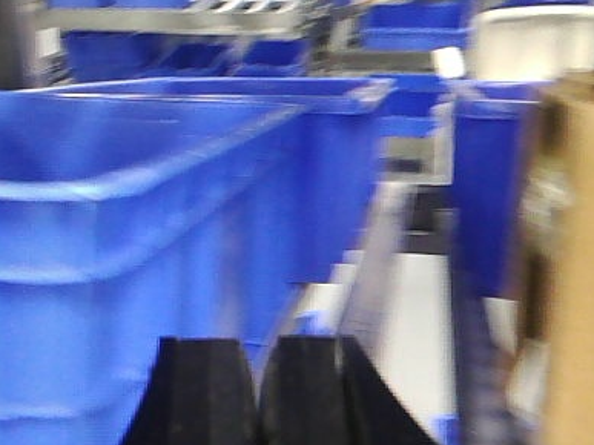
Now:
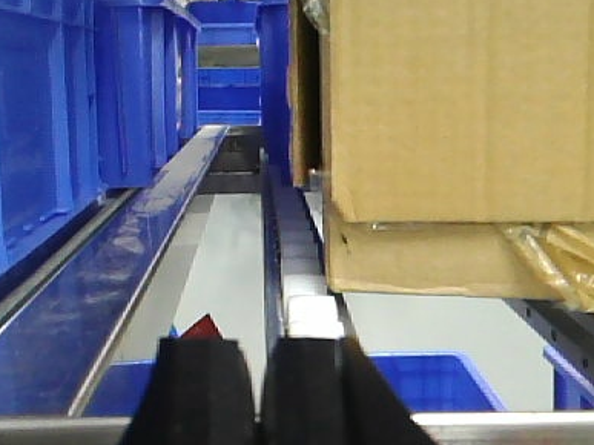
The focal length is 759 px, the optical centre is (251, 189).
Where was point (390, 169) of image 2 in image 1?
out of view
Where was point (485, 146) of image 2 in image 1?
out of view
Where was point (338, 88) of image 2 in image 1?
[567, 334]
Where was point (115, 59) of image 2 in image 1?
[315, 163]
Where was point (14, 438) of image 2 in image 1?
out of view
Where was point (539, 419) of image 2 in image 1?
out of view
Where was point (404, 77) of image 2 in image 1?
out of view
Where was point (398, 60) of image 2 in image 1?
out of view
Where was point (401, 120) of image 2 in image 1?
out of view
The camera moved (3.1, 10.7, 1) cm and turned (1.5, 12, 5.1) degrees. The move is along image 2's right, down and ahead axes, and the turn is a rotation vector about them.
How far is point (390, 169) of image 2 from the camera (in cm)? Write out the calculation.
Same point in image 1: out of view, so can't triangulate
Depth: about 34.1 cm
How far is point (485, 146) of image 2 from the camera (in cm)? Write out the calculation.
Same point in image 1: out of view, so can't triangulate
Depth: about 33.4 cm
